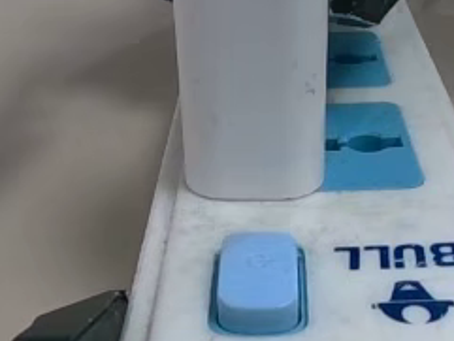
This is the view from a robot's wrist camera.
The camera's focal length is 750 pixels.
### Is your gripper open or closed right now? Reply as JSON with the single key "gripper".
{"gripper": "open"}

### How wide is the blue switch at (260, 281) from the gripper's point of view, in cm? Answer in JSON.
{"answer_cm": 1.2}

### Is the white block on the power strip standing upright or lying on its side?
It is standing upright.

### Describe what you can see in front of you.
A white power strip with light blue outlet covers lies on a plain greyish-brown surface, with dark blue lettering and a logo near a blue button. A tall white block, which looks like a charger or adapter, stands on the strip. Dark gripper fingers show at the lower left and upper right edges.

